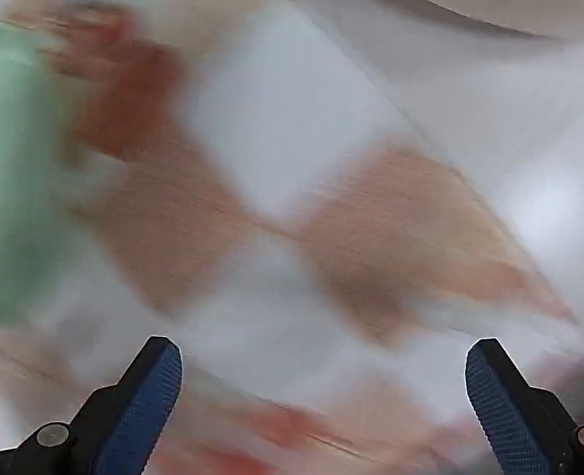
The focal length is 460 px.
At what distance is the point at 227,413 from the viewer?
20.0 centimetres

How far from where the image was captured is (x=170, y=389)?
0.345 ft

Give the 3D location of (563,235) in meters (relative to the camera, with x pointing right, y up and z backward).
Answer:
(0.104, 0.000, -0.154)

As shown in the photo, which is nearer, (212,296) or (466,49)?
(466,49)

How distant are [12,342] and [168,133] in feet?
0.544

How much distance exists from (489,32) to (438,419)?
0.159m

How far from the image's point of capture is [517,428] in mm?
75

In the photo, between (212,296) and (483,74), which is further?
(212,296)

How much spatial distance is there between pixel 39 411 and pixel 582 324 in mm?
296

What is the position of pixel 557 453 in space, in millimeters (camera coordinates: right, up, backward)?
(45, -38, -62)

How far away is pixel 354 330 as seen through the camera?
17.9 centimetres

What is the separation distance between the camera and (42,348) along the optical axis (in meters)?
0.226

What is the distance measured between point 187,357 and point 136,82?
123 millimetres

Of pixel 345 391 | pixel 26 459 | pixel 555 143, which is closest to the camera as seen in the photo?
pixel 26 459

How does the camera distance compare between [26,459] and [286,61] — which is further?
[286,61]

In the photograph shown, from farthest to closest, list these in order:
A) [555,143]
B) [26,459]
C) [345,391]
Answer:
1. [345,391]
2. [555,143]
3. [26,459]

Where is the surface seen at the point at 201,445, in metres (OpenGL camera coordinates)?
(-0.046, -0.103, -0.208)

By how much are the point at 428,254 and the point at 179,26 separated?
0.441 ft

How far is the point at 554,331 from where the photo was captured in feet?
0.528

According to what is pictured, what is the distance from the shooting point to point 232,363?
0.638 feet

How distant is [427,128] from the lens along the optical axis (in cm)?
15.8

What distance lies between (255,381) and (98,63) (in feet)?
0.512

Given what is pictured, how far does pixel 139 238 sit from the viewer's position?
19.4cm
